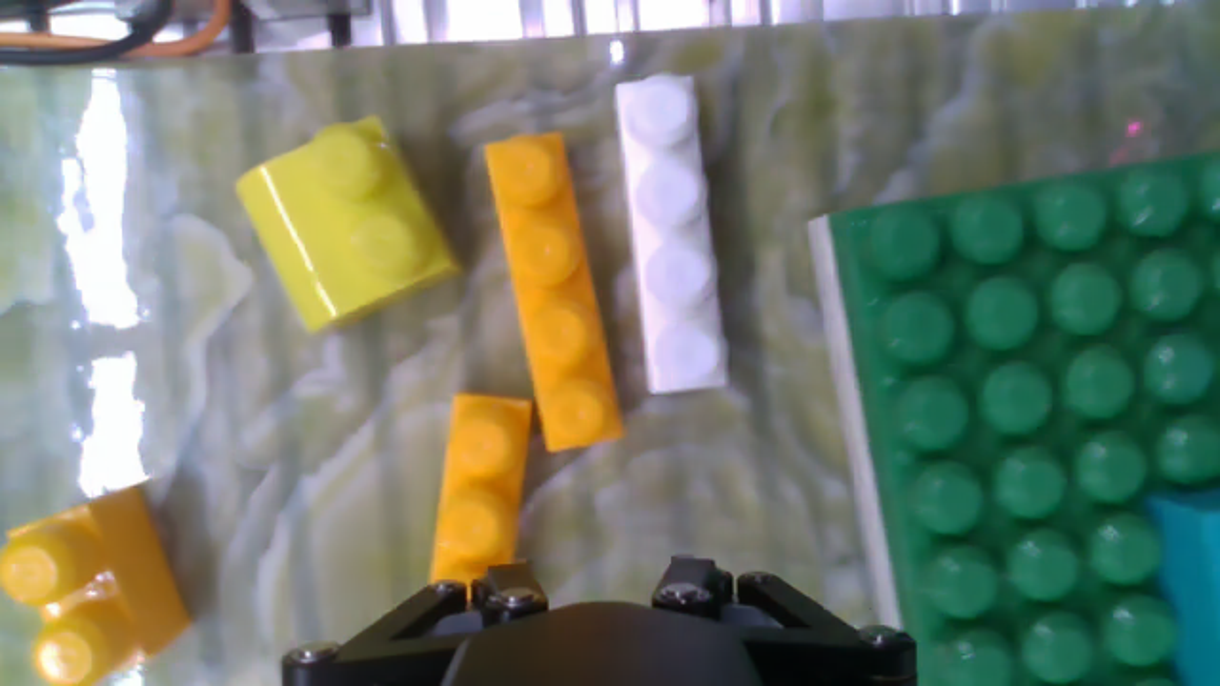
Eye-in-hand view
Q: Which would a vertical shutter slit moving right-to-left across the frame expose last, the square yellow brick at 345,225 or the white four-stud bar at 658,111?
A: The square yellow brick
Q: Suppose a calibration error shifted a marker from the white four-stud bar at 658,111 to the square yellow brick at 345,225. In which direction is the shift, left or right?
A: Left
